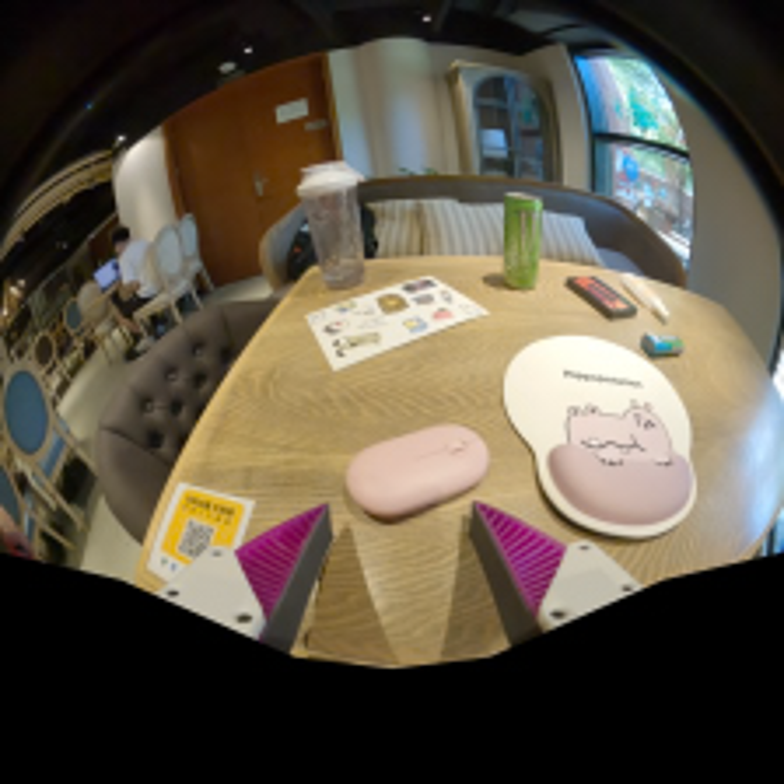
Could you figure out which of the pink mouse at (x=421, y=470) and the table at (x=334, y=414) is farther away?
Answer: table
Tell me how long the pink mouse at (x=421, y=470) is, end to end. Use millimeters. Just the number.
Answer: 104
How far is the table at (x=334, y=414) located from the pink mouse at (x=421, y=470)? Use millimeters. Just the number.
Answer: 111
